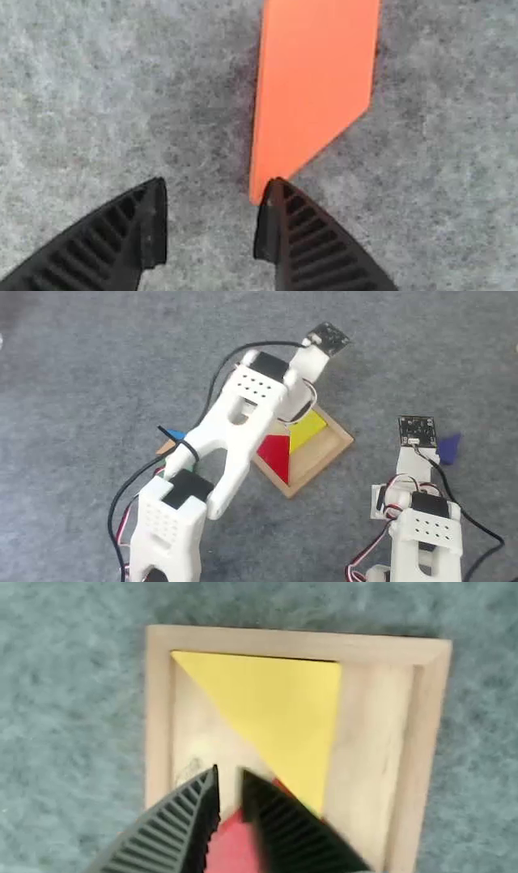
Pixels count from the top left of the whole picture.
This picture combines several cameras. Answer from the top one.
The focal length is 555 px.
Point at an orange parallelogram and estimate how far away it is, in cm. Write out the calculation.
Pixel: (321, 52)
Edge pixels: (259, 44), (376, 55)
Apparent span = sqrt((376 - 259)**2 + (55 - 44)**2) = 118 px
True span ~ 2.7 cm
Depth = focal length * true span / apparent span = 555 * 2.7 / 118 = 12.7 cm
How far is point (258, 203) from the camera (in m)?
0.135
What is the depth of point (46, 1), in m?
0.130
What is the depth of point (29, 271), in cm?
9.4
